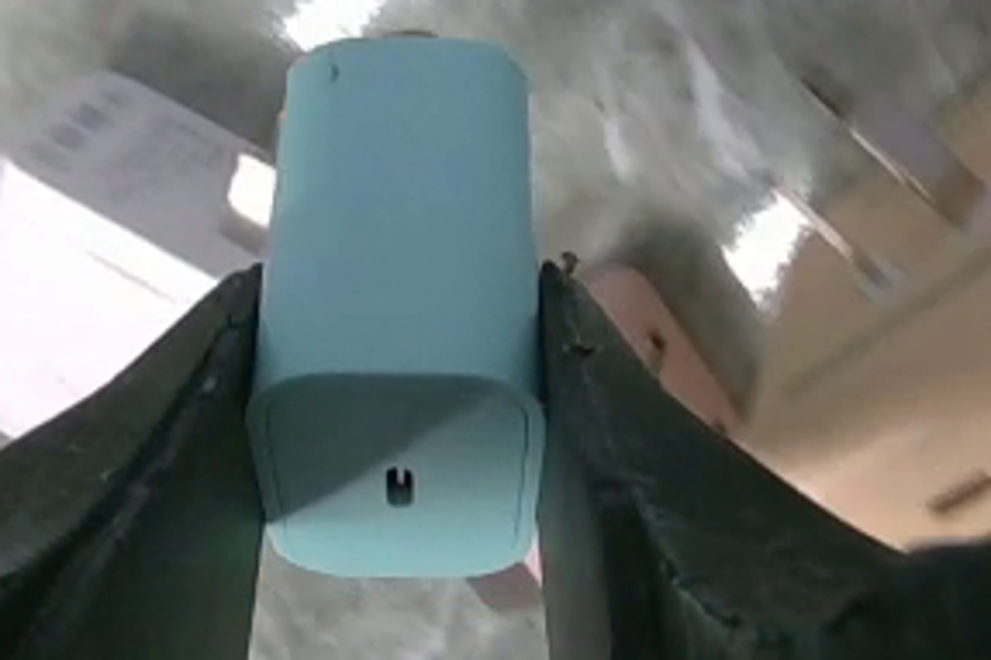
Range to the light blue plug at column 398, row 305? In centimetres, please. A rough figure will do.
Close to 13 centimetres.

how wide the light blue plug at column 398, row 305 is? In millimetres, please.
roughly 26 millimetres

